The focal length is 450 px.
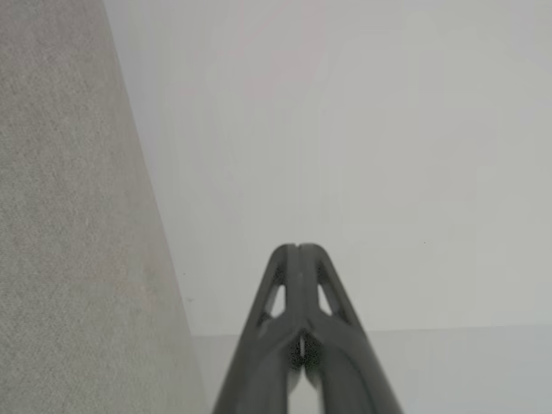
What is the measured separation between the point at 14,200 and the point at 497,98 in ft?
1.58

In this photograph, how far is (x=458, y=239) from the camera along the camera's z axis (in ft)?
2.01

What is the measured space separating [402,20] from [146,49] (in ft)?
0.93

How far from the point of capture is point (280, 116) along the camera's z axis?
535 millimetres

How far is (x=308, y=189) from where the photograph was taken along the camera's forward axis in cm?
59.1

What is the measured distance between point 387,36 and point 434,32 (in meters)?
0.05

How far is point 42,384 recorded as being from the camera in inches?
9.01

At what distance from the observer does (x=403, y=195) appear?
582 mm

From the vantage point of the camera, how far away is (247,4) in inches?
18.51

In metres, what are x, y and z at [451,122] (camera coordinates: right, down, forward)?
(0.206, -0.101, 0.514)

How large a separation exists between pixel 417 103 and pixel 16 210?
427 mm

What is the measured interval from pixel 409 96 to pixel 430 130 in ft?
0.17

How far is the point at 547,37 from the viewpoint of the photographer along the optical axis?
45.0 centimetres

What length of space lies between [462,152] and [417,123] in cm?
7.0

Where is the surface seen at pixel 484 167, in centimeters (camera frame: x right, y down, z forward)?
(25.8, -4.9, 54.2)

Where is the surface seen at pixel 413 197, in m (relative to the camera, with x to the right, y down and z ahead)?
(0.180, -0.013, 0.580)

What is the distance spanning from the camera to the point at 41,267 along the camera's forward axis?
0.750ft

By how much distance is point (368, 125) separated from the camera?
0.53 metres
